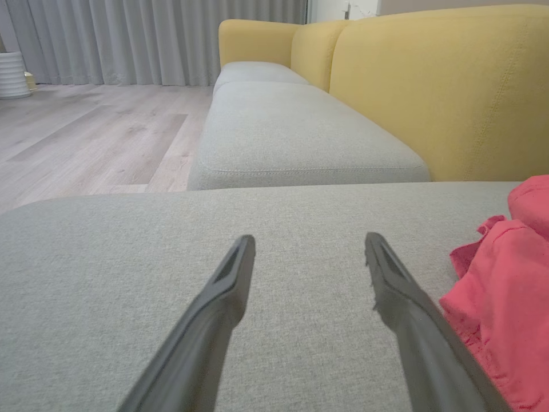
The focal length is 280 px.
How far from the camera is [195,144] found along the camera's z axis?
1.73m

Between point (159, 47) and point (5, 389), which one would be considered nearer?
point (5, 389)

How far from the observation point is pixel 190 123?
6.939 feet

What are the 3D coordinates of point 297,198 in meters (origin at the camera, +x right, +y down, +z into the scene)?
(0.033, -0.011, 0.391)

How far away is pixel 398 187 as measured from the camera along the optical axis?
1.426ft

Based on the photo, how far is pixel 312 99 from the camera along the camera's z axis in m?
1.09

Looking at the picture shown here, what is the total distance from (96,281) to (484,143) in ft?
2.34

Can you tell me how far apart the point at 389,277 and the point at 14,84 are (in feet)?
11.96

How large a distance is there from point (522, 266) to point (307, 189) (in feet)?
0.99

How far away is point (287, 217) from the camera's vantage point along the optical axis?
340 millimetres

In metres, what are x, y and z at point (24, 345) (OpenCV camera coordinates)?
(-0.176, 0.098, 0.204)

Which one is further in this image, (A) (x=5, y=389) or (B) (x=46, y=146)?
(B) (x=46, y=146)

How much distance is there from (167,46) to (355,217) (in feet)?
12.13

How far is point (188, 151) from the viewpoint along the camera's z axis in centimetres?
162.2

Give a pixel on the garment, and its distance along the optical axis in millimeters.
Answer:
(548, 308), 137 millimeters

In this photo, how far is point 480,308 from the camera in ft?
0.54

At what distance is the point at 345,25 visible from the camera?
56.25 inches

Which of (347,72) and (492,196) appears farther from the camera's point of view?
(347,72)
